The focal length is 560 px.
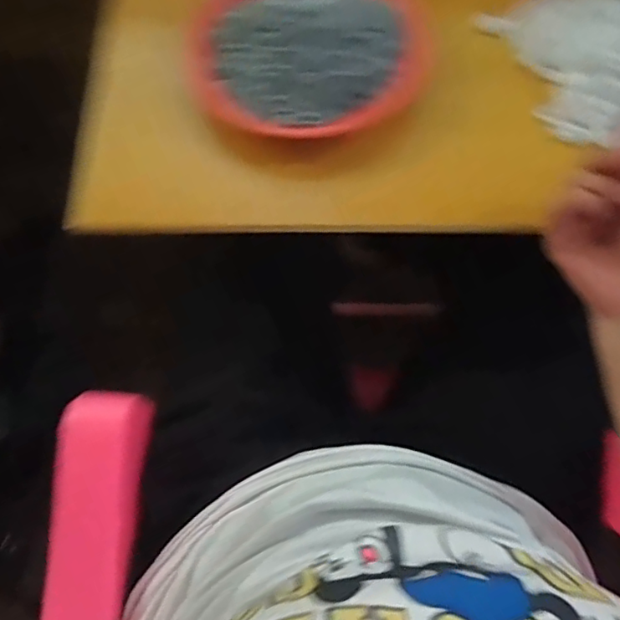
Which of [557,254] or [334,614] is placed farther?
[557,254]

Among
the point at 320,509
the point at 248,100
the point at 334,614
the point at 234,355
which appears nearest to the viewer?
the point at 334,614

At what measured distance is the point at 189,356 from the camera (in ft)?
1.731

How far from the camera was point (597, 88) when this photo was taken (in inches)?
18.29

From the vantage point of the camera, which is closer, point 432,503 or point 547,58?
point 432,503

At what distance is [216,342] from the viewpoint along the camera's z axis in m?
0.538

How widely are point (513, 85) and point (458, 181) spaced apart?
86 mm

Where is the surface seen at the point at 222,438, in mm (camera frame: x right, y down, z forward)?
(-80, 118, 511)

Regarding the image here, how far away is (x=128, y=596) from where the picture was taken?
0.412 metres

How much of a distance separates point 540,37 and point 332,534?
434 millimetres

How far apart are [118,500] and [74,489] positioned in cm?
3.3

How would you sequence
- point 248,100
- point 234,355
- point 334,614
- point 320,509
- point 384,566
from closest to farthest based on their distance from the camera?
1. point 334,614
2. point 384,566
3. point 320,509
4. point 248,100
5. point 234,355

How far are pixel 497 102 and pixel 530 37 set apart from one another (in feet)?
0.228

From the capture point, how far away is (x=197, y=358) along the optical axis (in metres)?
0.530

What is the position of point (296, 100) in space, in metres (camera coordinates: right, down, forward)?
(-0.011, -0.167, 0.456)

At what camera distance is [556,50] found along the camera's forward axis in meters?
0.483

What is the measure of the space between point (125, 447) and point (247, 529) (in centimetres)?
11.8

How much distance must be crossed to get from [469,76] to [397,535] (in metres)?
0.366

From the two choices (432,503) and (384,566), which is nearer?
(384,566)

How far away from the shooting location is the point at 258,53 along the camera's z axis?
46.0 centimetres

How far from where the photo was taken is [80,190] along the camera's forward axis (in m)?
0.450

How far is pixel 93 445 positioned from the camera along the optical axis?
1.370 feet

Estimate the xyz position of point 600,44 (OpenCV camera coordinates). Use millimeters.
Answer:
(238, -218, 479)
